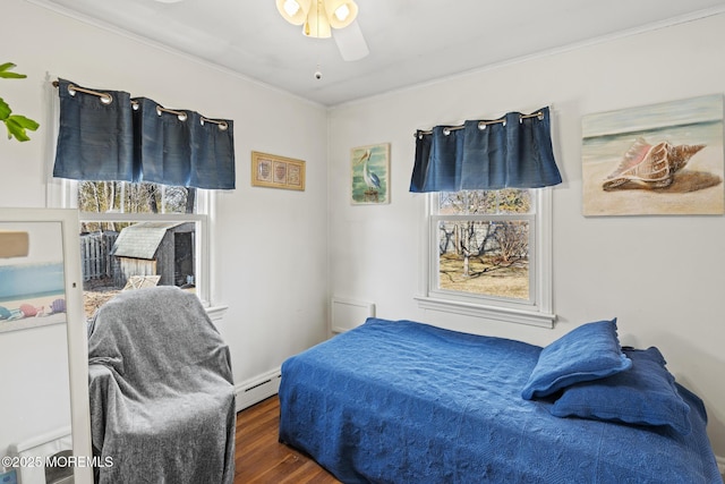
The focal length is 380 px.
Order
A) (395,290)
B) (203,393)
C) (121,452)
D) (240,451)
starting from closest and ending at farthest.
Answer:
(121,452) < (203,393) < (240,451) < (395,290)

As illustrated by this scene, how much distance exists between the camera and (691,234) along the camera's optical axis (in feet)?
6.91

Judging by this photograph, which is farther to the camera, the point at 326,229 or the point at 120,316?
the point at 326,229

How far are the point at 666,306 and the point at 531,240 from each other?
0.84 m

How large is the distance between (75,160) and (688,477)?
3.03 m

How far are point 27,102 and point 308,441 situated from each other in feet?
7.80

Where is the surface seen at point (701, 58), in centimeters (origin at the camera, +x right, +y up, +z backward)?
(187, 101, -207)

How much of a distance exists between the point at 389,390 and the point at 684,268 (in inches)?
71.2

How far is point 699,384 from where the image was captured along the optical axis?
2.11 m

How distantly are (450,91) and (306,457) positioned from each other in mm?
2763

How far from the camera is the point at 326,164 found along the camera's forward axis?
12.0 feet

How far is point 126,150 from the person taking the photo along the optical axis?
217cm

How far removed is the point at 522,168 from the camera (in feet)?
8.41

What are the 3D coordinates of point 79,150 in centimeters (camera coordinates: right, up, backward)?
(-152, 49, -201)

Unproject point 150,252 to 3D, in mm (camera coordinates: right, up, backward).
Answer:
(-1407, -68, -2488)

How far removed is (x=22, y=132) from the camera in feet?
4.21

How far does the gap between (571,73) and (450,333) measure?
195cm

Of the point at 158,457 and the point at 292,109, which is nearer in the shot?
the point at 158,457

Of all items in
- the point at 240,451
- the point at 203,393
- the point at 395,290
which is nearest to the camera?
the point at 203,393

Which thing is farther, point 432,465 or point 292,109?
point 292,109

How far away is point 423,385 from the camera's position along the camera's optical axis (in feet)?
6.56

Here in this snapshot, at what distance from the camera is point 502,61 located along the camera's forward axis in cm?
265

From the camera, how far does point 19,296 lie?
1.54 m
